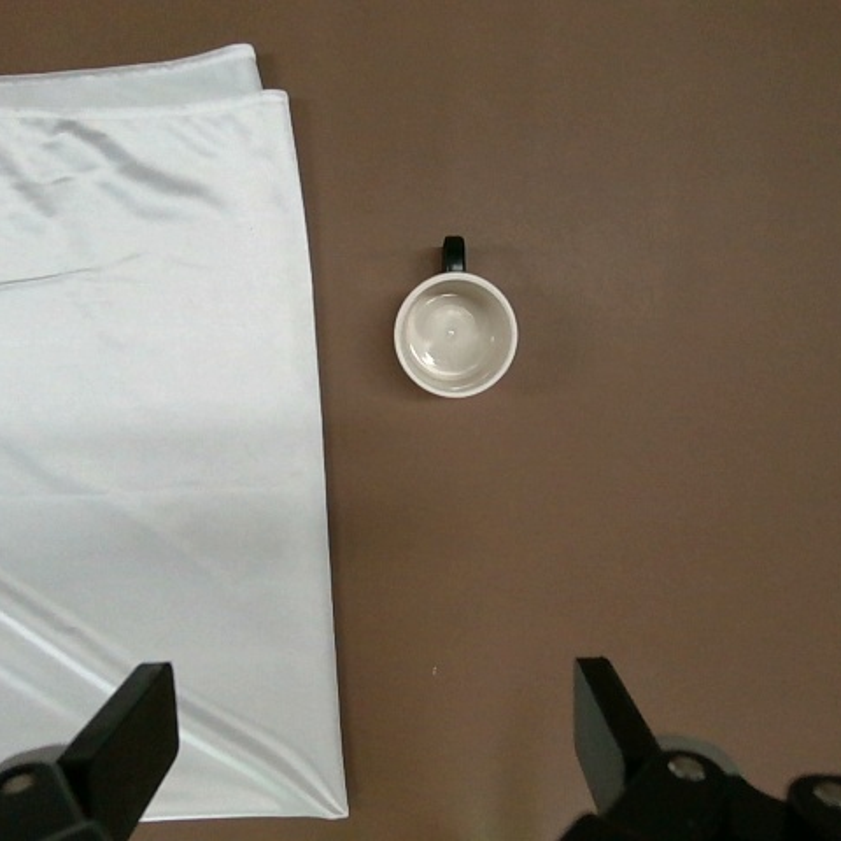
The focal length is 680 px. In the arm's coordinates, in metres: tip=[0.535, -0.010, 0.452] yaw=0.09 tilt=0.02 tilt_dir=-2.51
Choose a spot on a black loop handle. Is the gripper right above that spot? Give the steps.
Black loop handle: pixel (454, 261)
Spot straight below the gripper: (414, 424)
Gap right in the image ≈ 0.034 m
Gap up in the image ≈ 0.137 m
Image right, in the arm's axes = (cos(yaw), sin(yaw)) = (cos(0.09), sin(0.09)) = (0.996, 0.090)
Image up, in the arm's axes = (-sin(yaw), cos(yaw)) = (-0.090, 0.996)
Move = gap right × image right + gap up × image up = 0.034 × (0.996, 0.090) + 0.137 × (-0.090, 0.996) = (0.022, 0.140) m
New position = tip + move = (0.535, -0.010) + (0.022, 0.140) = (0.557, 0.130) m
Distance to move = √(0.022² + 0.140²) = 0.142 m
Lined up (within 0.02 m)? 0.142 ≥ 0.02, so no
